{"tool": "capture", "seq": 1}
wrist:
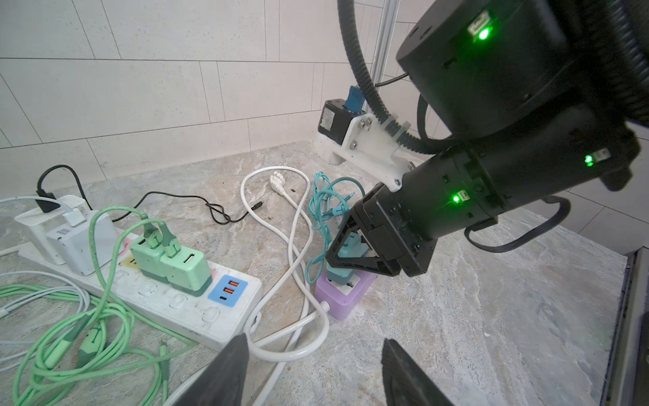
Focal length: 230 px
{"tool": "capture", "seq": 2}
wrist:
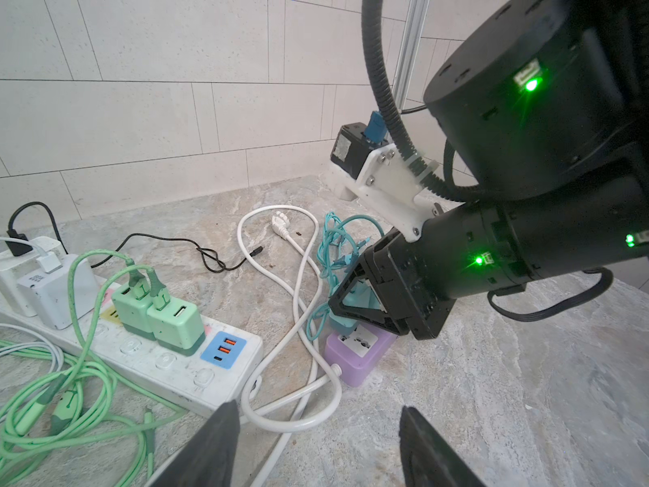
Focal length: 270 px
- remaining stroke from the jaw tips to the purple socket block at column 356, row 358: 14.6 cm.
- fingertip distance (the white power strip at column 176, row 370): 20.9 cm.
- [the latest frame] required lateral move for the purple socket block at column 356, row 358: Right.
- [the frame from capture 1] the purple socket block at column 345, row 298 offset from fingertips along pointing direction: 14.0 cm.
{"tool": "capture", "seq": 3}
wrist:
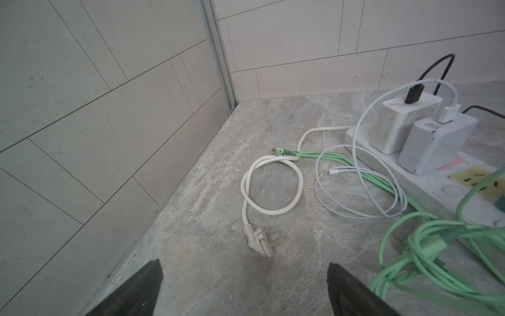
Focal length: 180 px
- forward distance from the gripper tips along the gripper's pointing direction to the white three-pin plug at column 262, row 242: 7.7 cm.
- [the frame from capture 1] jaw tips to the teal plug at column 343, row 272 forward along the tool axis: 13.9 cm.
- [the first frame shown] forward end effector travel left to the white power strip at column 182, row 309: 11.7 cm.
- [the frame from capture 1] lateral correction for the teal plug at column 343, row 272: Right.
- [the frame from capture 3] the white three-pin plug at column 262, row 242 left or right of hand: Right.
